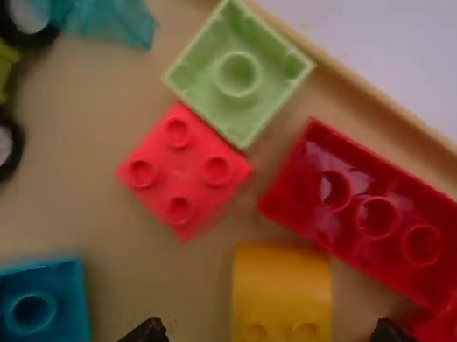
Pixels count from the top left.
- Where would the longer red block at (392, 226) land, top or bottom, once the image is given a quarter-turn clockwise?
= bottom
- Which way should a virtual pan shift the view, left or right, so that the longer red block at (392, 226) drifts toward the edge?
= left
